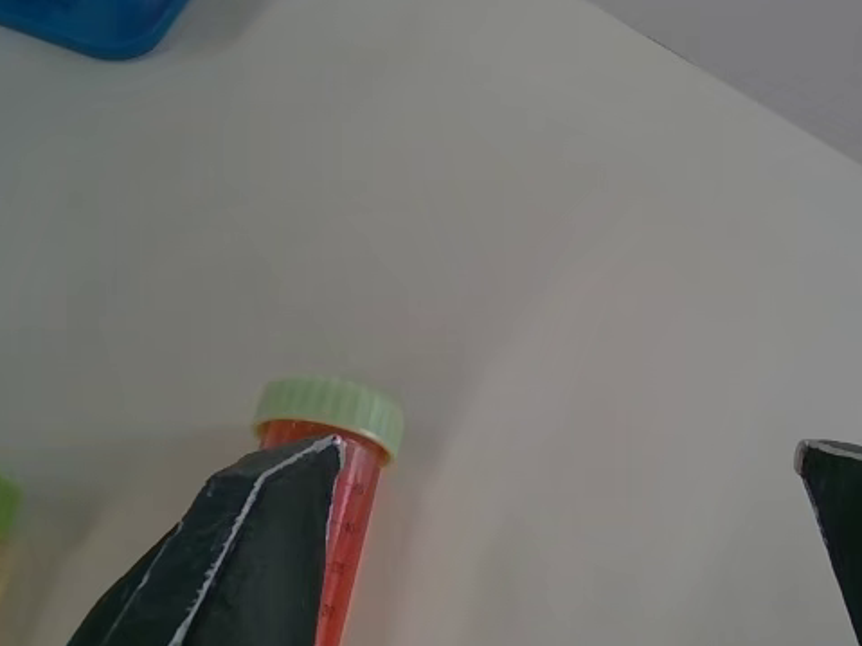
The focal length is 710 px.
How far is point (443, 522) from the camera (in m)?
0.19
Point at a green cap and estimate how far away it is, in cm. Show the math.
Pixel: (337, 403)
Edges: (261, 394), (402, 426)
Size in the image = √((402 - 261)² + (426 - 394)²) = 145 px
Actual size ≈ 3.4 cm
Distance = focal length × actual size / size in the image = 710 × 3.4 / 145 = 16.6 cm
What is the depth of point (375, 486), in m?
0.17
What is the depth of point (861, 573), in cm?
8.6
